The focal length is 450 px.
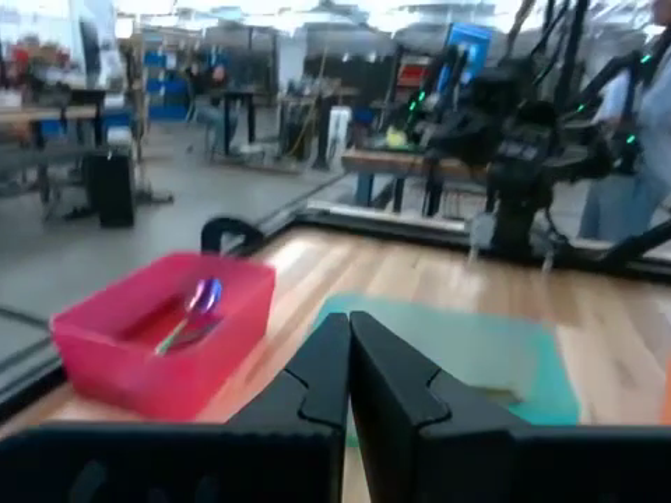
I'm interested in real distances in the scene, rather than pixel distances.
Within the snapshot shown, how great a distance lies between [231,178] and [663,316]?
4.697m

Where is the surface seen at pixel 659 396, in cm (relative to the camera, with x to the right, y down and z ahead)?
(28.9, 13.0, 41.7)

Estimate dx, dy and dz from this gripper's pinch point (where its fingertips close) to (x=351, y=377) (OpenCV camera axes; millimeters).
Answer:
(-1, 4, -24)

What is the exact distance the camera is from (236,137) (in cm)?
502.4

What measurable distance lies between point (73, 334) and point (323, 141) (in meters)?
4.662

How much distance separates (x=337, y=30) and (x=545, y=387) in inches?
183.05

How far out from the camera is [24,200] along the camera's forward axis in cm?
391.4

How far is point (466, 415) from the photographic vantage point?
0.061 meters

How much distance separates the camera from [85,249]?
2952 mm

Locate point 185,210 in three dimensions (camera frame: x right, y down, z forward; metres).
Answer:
(-1.314, -0.360, 3.889)

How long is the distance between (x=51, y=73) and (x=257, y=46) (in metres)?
2.015

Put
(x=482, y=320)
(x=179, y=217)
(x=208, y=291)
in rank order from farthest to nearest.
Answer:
1. (x=179, y=217)
2. (x=208, y=291)
3. (x=482, y=320)

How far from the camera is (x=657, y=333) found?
53.0 cm

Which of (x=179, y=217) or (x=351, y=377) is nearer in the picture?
(x=351, y=377)

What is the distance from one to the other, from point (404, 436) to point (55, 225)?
156.00 inches

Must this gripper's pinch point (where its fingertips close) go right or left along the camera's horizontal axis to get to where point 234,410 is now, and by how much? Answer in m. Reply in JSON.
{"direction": "left", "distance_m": 0.086}

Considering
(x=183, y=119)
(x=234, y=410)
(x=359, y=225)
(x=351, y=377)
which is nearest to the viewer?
(x=351, y=377)

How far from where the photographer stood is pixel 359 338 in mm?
89

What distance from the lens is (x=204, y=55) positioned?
4.774 metres

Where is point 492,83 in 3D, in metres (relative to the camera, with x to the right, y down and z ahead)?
(0.193, -0.208, 0.569)

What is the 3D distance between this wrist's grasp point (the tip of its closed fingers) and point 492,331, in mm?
318

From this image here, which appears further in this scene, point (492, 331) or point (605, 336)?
point (605, 336)

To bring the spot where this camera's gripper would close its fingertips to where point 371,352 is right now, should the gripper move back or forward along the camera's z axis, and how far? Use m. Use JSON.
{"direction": "back", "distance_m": 0.027}

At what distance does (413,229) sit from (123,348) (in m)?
0.578

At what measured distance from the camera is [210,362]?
1.161ft

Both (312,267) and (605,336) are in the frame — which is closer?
(605,336)

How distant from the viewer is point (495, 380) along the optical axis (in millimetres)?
407
